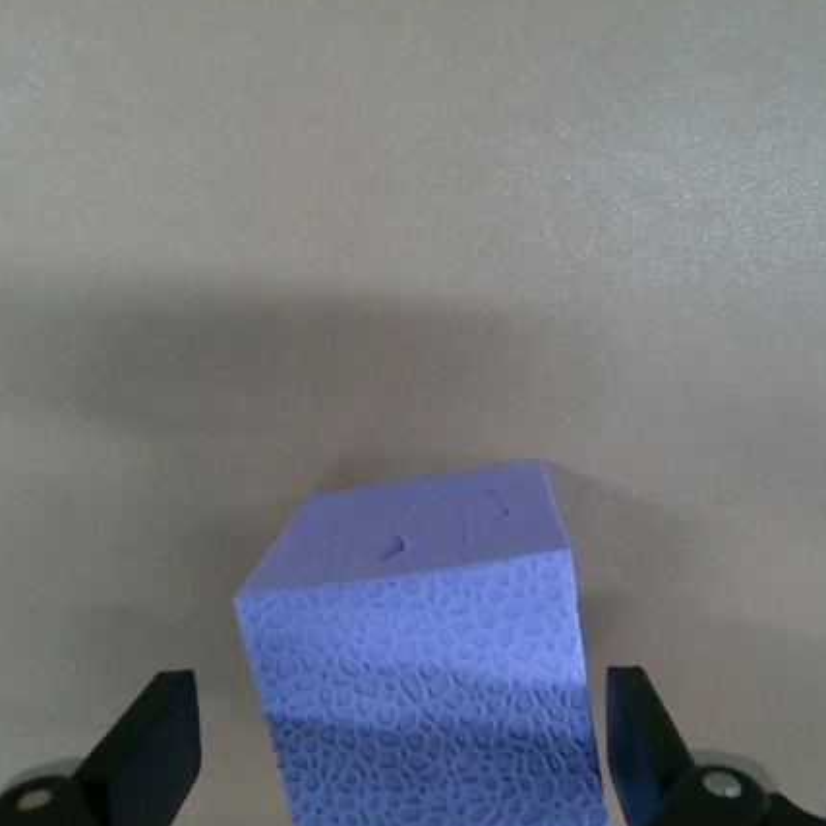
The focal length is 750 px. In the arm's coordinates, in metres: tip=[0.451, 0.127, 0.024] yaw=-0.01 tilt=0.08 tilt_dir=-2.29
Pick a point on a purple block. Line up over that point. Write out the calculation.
Purple block: at (420, 683)
Where the gripper would land: (402, 687)
Offset right in the image ≈ 0.007 m
Offset up in the image ≈ 0.018 m
Image right, in the arm's axes = (cos(yaw), sin(yaw)) = (cos(-0.01), sin(-0.01)) = (1.000, -0.010)
Image up, in the arm's axes = (-sin(yaw), cos(yaw)) = (0.010, 1.000)
Move = offset right × image right + offset up × image up = 0.007 × (1.000, -0.010) + 0.018 × (0.010, 1.000) = (0.007, 0.018) m
Target = tip + move = (0.451, 0.127) + (0.007, 0.018) = (0.458, 0.145) m
Length of the move = √(0.007² + 0.018²) = 0.019 m
Lined up before moving (within 0.02 m)? 0.019 < 0.02, so yes
